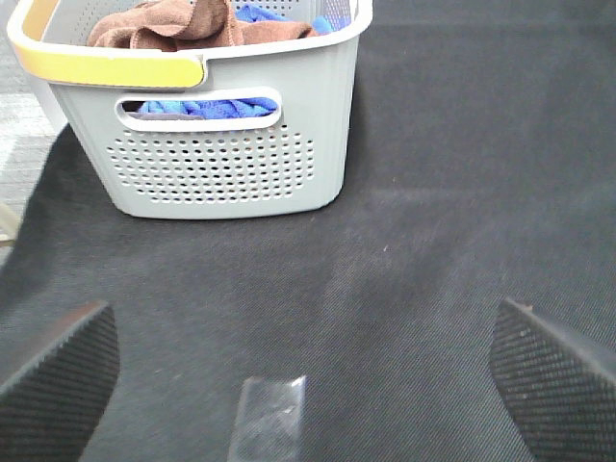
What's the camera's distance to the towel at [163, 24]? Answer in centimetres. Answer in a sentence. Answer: Along the camera's viewing axis, the towel at [163, 24] is 45.2cm out.
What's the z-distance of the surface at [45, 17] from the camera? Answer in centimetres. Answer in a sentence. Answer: The distance between the lens and the surface at [45, 17] is 37.3cm.
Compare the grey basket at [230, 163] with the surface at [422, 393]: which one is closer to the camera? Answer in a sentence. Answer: Out of the grey basket at [230, 163] and the surface at [422, 393], closest to the camera is the surface at [422, 393].
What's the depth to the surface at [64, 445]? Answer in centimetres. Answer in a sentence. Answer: Along the camera's viewing axis, the surface at [64, 445] is 9.6cm out.
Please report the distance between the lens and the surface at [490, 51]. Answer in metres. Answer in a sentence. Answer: The surface at [490, 51] appears at a camera distance of 0.646m.
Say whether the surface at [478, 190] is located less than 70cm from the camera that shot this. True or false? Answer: true
